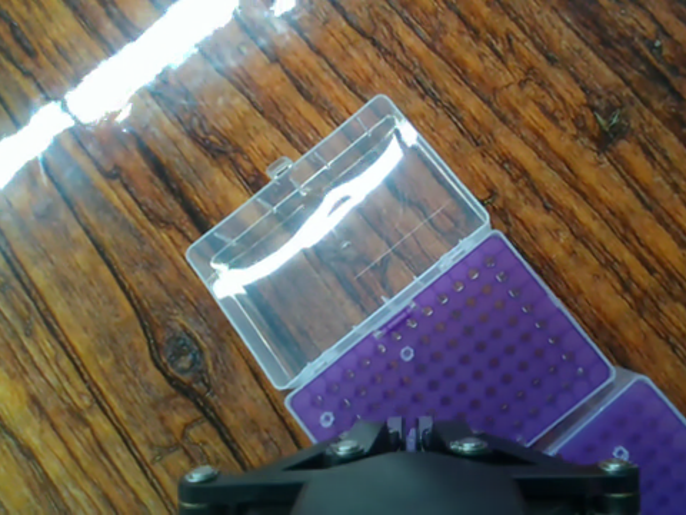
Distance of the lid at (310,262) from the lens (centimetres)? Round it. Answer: I'd say 33 cm.
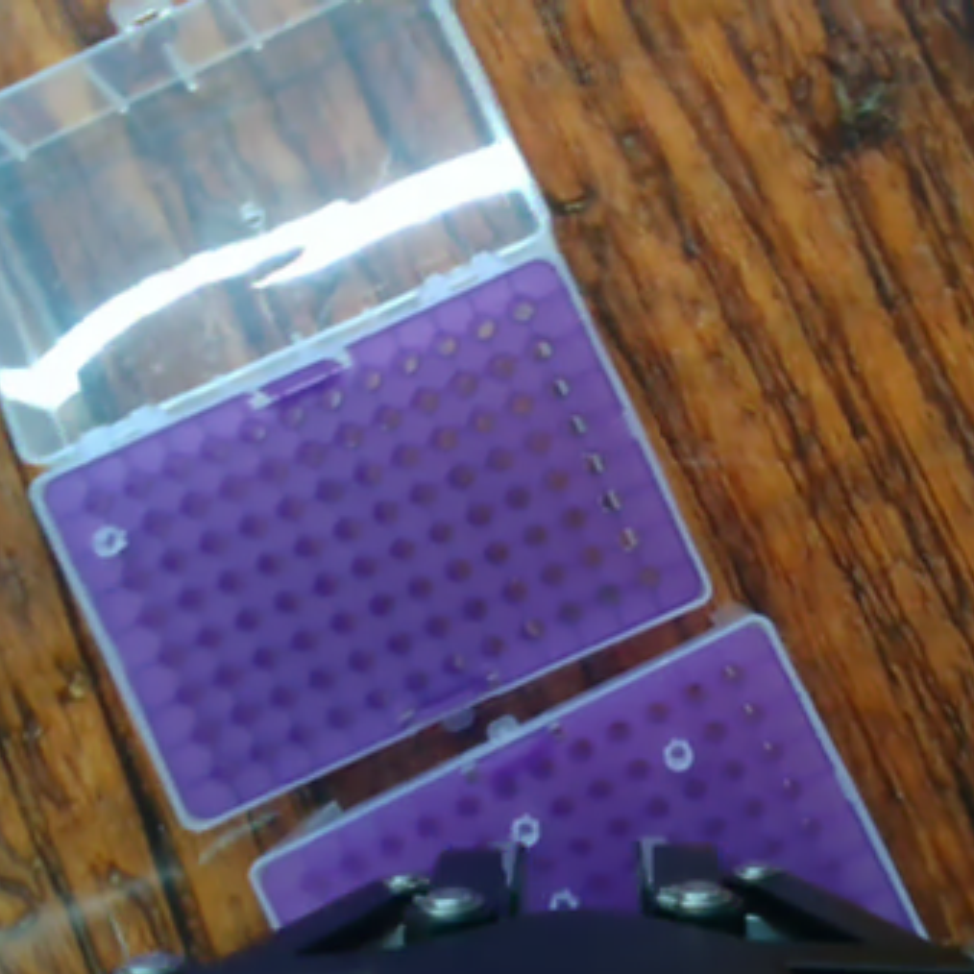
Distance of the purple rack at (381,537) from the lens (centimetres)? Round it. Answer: I'd say 27 cm.
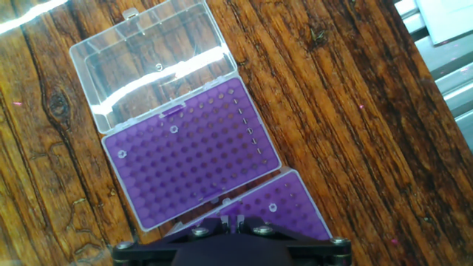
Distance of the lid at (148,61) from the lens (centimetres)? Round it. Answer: I'd say 31 cm.
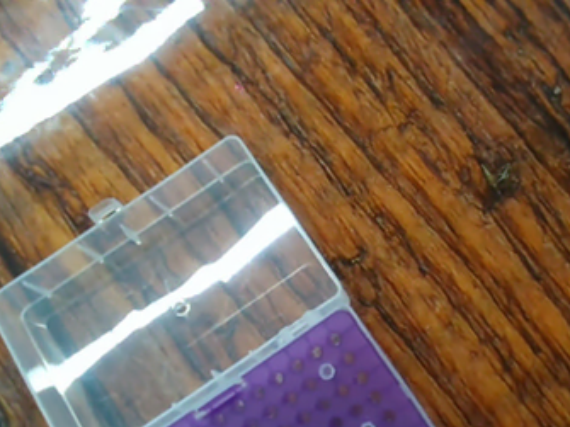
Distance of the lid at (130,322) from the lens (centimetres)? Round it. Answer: I'd say 34 cm.
